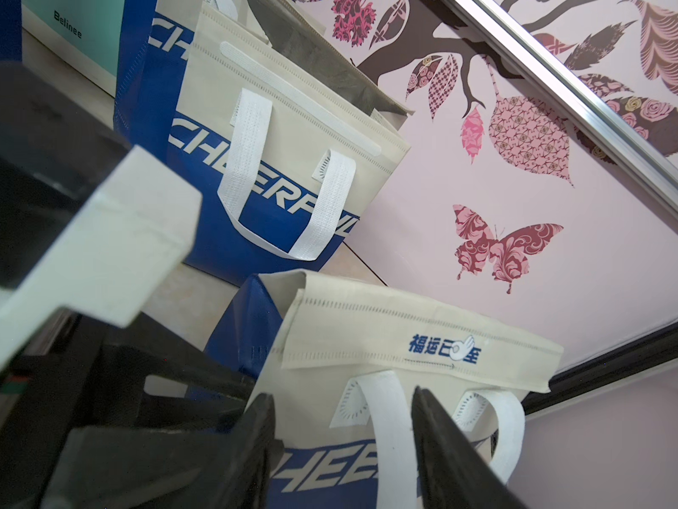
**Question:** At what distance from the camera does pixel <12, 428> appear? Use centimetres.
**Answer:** Approximately 8 cm.

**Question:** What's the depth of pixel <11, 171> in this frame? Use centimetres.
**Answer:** Approximately 5 cm.

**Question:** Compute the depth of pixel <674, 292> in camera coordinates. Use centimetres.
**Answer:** Approximately 45 cm.

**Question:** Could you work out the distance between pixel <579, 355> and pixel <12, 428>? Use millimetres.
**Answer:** Approximately 728 mm.

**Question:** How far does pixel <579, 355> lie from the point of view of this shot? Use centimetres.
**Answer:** Approximately 54 cm.

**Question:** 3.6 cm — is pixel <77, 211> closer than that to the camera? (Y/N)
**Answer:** N.

